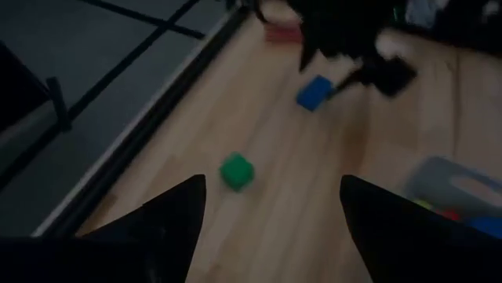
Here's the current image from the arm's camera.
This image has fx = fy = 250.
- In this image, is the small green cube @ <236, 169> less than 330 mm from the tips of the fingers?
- yes
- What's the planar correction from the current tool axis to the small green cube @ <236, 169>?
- 30 mm to the left; 74 mm down
